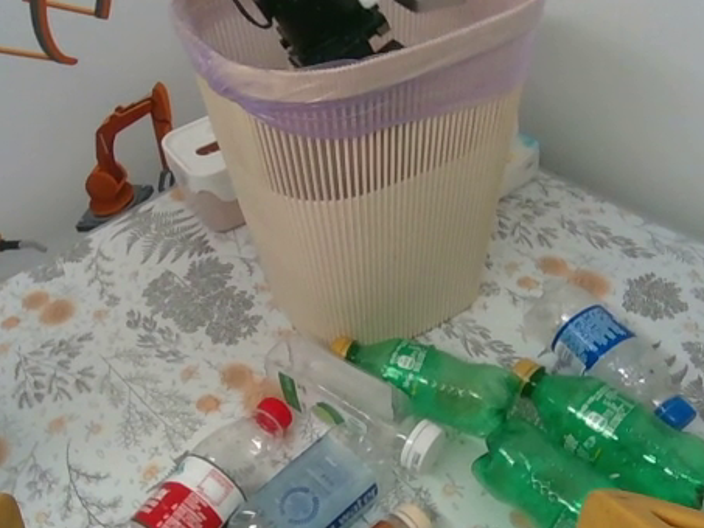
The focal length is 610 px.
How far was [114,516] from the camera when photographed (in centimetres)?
48.2

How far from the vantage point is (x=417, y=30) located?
0.592 m

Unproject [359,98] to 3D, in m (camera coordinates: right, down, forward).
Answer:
(0.004, -0.102, 0.388)

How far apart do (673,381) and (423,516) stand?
26.0 cm

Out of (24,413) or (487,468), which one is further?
(24,413)

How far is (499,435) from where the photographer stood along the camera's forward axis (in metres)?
0.465

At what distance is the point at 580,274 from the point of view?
2.130 ft

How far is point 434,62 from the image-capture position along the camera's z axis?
39.4 centimetres

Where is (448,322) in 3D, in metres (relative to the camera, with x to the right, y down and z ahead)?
(0.094, 0.058, 0.613)

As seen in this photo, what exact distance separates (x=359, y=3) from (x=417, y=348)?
266 millimetres

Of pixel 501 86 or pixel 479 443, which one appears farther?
pixel 479 443

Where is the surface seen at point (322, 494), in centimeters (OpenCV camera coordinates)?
(-2.1, 16.6, 43.0)

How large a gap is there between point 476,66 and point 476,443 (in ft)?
0.975

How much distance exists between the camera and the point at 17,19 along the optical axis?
0.665 metres

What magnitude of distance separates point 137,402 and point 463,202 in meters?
0.351

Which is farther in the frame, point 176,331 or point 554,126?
point 554,126

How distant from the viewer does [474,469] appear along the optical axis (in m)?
0.462

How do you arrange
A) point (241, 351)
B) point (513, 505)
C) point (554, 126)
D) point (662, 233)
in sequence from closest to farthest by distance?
point (513, 505)
point (241, 351)
point (662, 233)
point (554, 126)

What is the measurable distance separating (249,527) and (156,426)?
166 mm

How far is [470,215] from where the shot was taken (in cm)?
52.5

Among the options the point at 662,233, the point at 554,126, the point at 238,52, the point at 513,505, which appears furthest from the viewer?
the point at 554,126

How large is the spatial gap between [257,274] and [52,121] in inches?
13.09

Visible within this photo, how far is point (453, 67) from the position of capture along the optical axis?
1.337 ft
